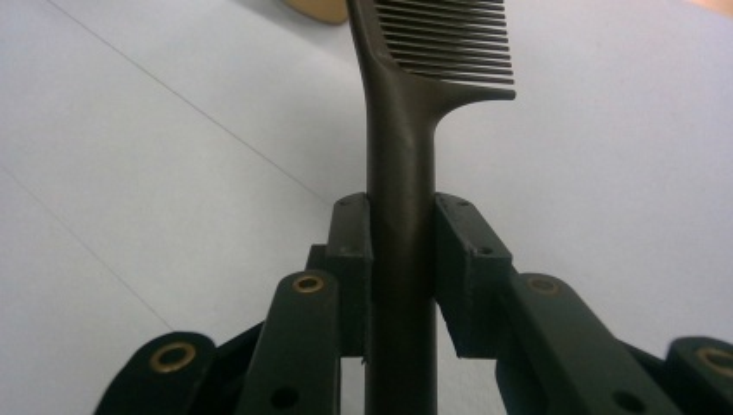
Of the spot at pixel <637, 45> and the spot at pixel <230, 114>, the camera is closer to the spot at pixel <230, 114>.
From the viewpoint of this photo, the spot at pixel <391, 66> is 85mm away.
The distance from the camera to the spot at pixel <576, 338> is 57mm.
Relative to the camera, the spot at pixel <650, 211> sits at a depth of 202mm.
In the real scene, the spot at pixel <516, 116> and the spot at pixel <230, 114> are separated by 172mm, point to point.
